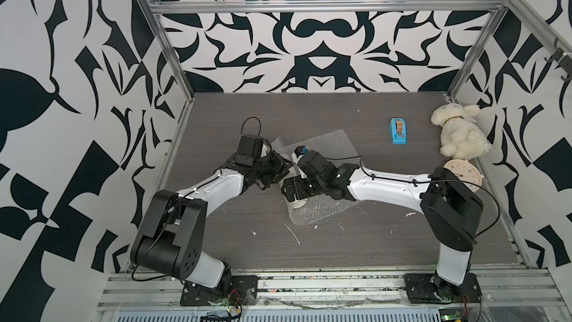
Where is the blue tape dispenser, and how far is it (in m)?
(398, 125), 1.064 m
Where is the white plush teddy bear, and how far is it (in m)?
(463, 137), 0.956 m
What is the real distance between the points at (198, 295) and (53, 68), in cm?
65.0
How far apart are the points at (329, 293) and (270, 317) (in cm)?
16.4
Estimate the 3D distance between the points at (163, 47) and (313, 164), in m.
0.78
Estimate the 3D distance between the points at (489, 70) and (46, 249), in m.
1.38
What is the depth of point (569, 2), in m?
0.72
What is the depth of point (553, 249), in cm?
77.0
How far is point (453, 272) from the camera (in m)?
0.61
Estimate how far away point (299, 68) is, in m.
1.17
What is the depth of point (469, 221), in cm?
49.1
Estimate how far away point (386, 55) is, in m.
1.13
